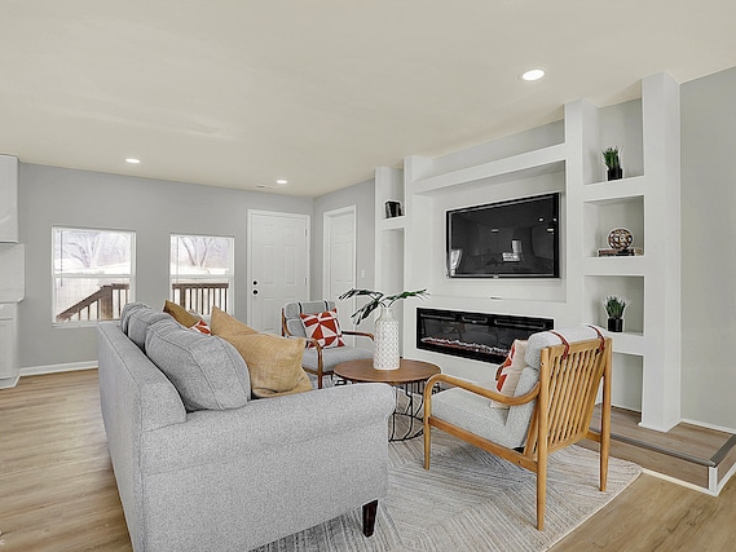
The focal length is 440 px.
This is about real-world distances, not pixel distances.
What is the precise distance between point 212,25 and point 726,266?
343 cm

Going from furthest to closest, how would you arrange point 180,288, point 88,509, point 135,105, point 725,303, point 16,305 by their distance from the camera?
point 180,288 → point 16,305 → point 135,105 → point 725,303 → point 88,509

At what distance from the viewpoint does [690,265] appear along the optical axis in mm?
2958

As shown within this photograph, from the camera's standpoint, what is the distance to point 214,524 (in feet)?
4.94

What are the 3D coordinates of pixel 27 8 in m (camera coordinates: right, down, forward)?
(-1.68, -1.33, 2.21)

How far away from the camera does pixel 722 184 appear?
2.82m

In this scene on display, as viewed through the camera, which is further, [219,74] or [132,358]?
[219,74]

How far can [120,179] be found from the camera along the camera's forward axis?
5671mm

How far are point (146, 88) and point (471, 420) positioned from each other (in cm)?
306

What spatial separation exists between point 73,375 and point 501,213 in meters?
5.09

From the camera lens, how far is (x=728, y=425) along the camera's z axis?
9.13 feet

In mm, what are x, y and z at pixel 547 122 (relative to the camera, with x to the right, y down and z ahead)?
(1560, -1334, 3764)

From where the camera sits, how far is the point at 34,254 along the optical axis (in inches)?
204

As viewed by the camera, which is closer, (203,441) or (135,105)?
(203,441)

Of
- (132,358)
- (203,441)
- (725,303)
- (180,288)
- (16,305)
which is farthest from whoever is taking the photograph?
(180,288)

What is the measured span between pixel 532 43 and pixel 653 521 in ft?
8.45

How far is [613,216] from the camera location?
338 cm

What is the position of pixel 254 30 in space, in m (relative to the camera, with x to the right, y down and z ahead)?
(-0.61, -1.33, 2.39)

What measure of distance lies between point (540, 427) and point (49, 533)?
7.39 feet

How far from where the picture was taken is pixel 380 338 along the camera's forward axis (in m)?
3.08

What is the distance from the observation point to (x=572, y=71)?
2.84 meters

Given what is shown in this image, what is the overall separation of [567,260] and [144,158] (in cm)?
446

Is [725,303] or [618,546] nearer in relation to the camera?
[618,546]
